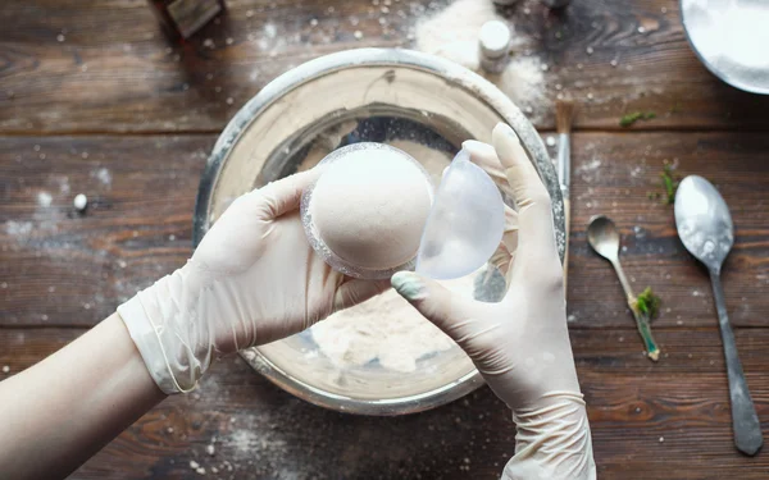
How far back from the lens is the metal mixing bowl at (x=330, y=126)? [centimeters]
56.2
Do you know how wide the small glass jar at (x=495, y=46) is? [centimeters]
2.1
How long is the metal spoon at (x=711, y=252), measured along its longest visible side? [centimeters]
19.1
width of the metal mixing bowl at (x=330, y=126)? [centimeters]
23.4
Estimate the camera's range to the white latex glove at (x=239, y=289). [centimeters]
48.7
